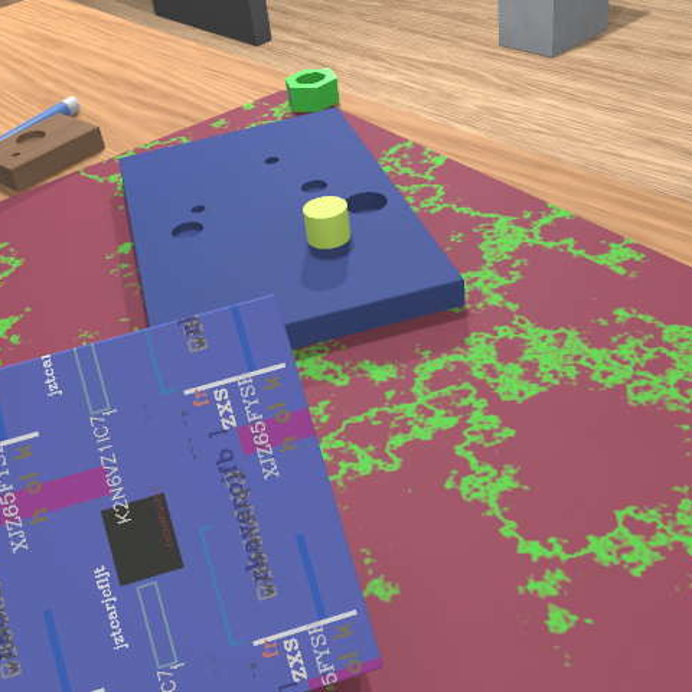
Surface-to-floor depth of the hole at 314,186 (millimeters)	4 millimetres
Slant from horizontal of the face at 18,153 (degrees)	0 deg
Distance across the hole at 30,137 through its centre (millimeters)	21 millimetres
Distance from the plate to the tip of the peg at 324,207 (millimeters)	17 millimetres
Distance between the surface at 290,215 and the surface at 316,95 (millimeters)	163 millimetres
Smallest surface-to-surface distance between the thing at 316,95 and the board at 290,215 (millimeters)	32 millimetres
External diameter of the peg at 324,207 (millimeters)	22 millimetres
